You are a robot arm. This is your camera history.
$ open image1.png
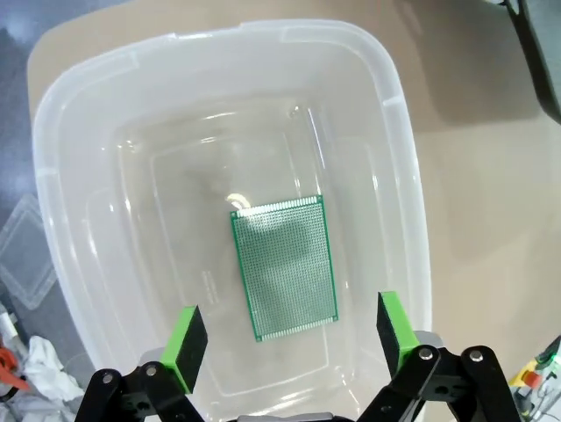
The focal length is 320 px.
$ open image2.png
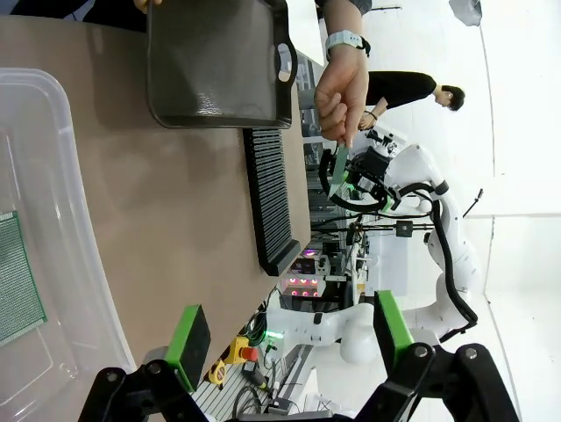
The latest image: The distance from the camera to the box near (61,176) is 216 millimeters.
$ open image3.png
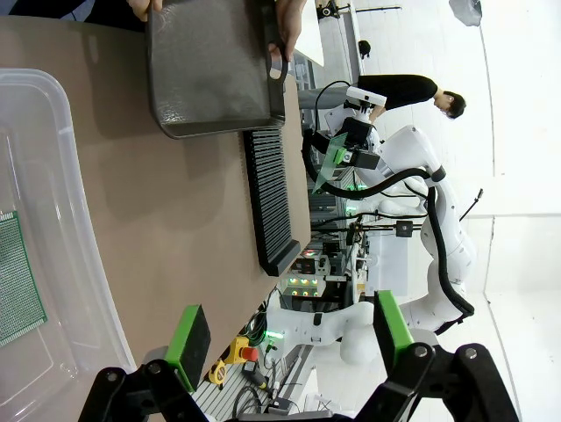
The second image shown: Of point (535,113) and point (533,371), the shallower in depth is point (533,371).
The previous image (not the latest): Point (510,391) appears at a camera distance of 2476 millimeters.
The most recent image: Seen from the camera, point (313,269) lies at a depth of 3050 millimeters.
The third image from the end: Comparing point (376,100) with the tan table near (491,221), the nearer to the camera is point (376,100).
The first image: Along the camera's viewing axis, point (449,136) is 301 millimeters out.
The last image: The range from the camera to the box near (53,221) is 239 millimeters.
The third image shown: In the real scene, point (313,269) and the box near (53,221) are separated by 2908 millimeters, point to point.
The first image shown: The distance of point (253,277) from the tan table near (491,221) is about 291 millimeters.
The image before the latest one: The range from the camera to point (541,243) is 3671 millimeters.
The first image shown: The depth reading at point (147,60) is 147 millimeters.
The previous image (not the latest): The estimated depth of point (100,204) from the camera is 348 millimeters.
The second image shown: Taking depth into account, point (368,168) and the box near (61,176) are 553 millimeters apart.
